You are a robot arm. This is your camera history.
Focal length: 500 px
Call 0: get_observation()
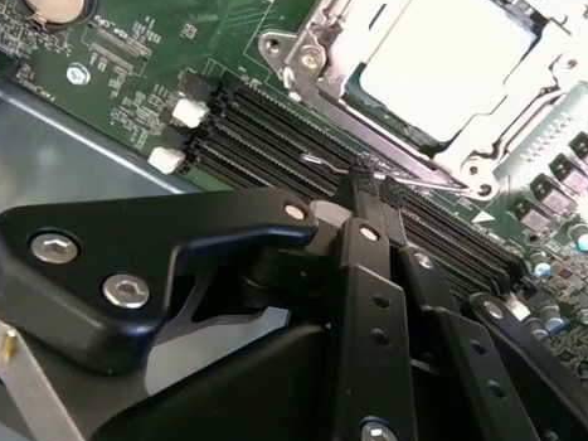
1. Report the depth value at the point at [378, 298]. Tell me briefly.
The depth is 9 cm.
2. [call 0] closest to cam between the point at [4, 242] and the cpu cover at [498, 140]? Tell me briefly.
The point at [4, 242] is in front.
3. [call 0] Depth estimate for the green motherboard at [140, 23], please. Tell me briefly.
Depth: 17 cm.
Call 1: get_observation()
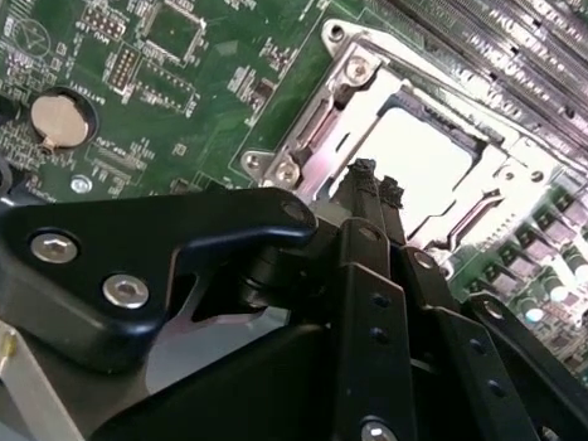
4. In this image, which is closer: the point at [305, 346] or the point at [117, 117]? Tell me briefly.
The point at [305, 346], by the look of it.
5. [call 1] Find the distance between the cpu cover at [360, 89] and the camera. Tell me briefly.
Around 17 cm.
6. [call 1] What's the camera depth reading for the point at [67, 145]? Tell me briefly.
Close to 19 cm.
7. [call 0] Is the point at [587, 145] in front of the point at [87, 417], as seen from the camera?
Nope
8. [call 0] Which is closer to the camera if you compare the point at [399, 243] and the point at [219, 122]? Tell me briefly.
The point at [399, 243] is nearer the lens.
